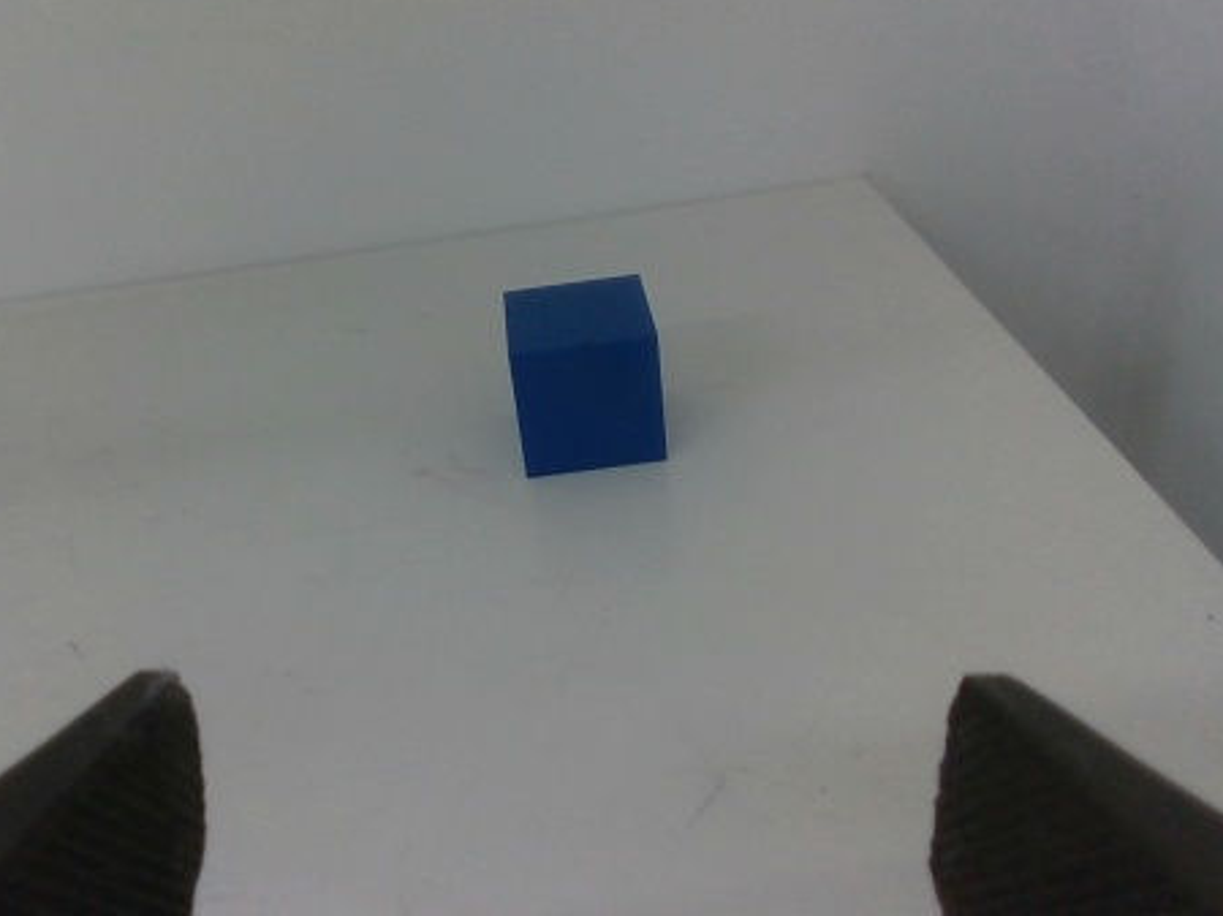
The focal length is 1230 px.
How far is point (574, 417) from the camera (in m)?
0.423
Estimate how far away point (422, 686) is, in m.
0.353
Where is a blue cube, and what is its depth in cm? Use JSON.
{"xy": [585, 376], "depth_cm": 41.3}
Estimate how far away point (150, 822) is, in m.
0.102
